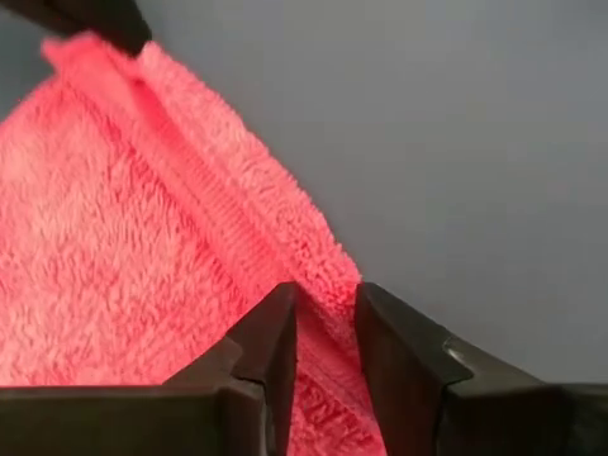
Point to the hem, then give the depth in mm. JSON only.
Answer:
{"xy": [257, 241], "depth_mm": 122}

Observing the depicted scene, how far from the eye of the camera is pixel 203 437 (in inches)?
1.41

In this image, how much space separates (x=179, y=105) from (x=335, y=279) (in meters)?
0.074

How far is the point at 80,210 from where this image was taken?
13.0cm

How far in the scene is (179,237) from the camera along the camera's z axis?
127mm

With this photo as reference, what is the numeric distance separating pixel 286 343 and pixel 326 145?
74 millimetres

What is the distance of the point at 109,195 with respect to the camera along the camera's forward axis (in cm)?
13.0

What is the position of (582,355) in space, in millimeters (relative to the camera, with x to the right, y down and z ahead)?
(77, 35, 116)

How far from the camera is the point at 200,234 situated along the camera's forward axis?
126 millimetres

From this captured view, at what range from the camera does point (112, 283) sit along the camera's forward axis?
0.125 metres

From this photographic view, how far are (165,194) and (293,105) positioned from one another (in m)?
0.051

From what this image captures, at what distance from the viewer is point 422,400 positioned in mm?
64

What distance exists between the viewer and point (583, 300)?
119mm

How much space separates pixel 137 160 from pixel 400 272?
0.299 ft

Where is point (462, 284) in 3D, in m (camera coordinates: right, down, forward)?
(0.046, 0.017, 0.122)
